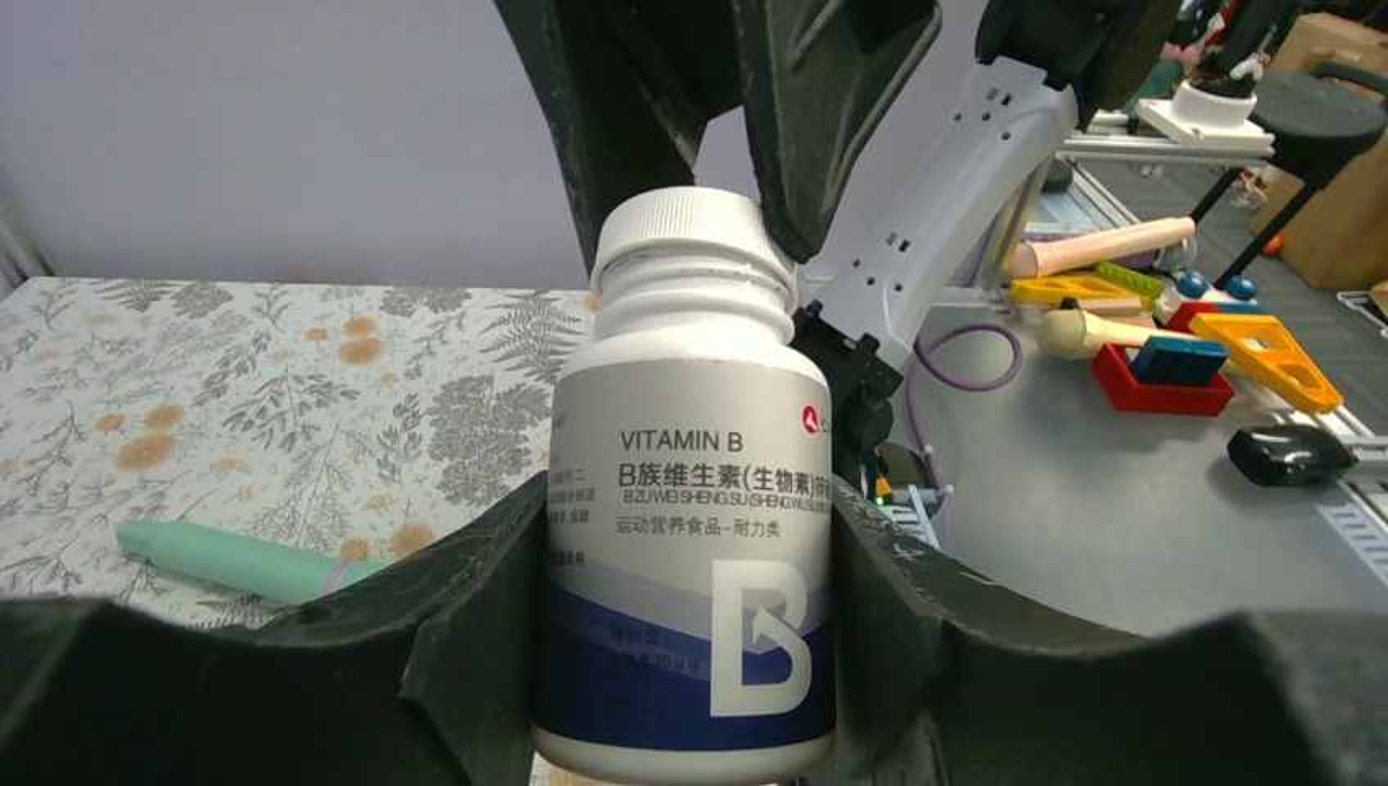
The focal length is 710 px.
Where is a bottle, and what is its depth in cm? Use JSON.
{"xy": [686, 631], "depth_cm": 9.8}
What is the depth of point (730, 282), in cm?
11.9
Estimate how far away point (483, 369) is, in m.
0.648
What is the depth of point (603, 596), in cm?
10.1
